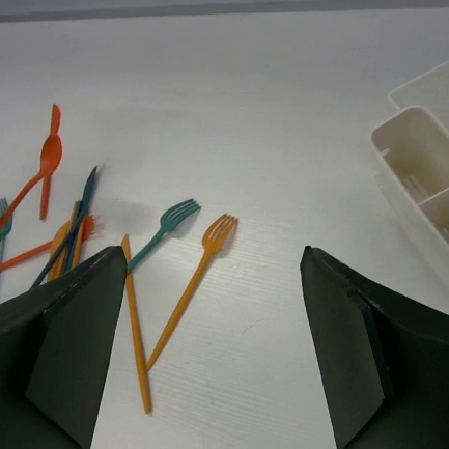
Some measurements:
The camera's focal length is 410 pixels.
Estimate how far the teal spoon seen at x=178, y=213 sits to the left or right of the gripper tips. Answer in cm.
left 3.7
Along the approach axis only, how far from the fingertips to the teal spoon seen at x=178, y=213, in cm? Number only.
20.2
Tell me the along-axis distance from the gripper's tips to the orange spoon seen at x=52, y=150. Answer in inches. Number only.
11.9
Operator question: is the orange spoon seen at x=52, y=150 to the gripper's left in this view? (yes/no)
Yes
